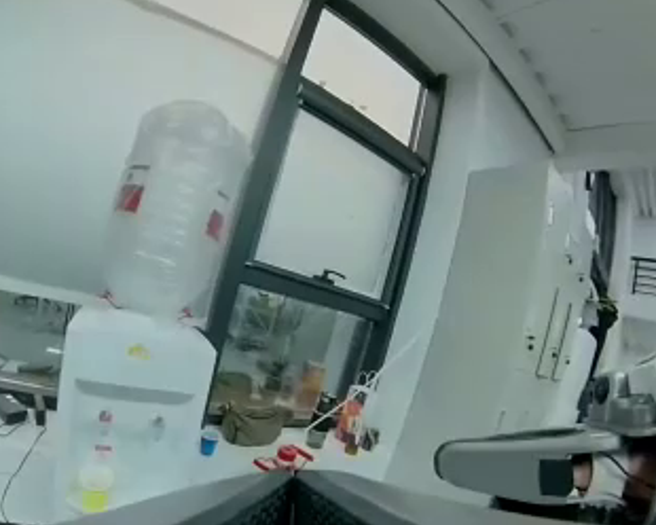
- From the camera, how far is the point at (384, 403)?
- 153.4cm
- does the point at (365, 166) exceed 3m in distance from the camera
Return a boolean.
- false
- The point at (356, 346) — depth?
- 177.3cm
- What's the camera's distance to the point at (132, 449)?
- 53.7cm
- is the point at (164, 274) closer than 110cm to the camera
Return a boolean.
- true
